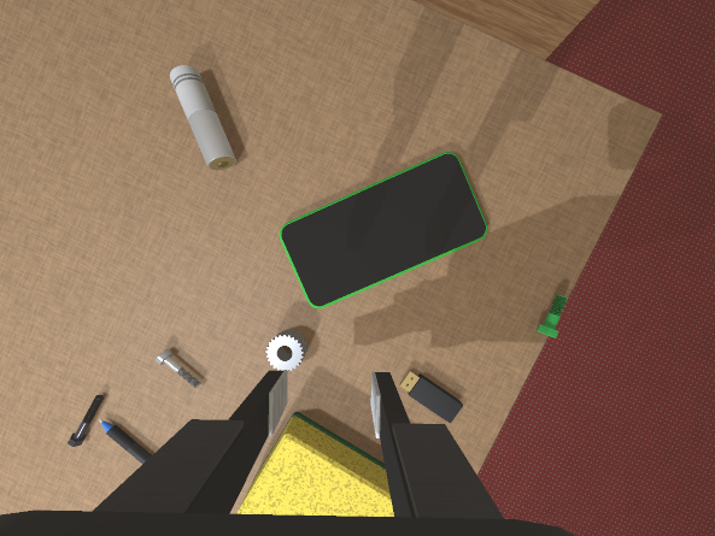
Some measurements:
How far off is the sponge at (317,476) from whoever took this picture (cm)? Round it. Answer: 20
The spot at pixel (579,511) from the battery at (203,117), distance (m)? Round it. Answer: 1.37
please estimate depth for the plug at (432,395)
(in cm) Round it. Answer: 22
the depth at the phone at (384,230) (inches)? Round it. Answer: 9
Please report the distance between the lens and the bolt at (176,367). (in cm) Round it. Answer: 22
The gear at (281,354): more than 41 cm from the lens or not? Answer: no
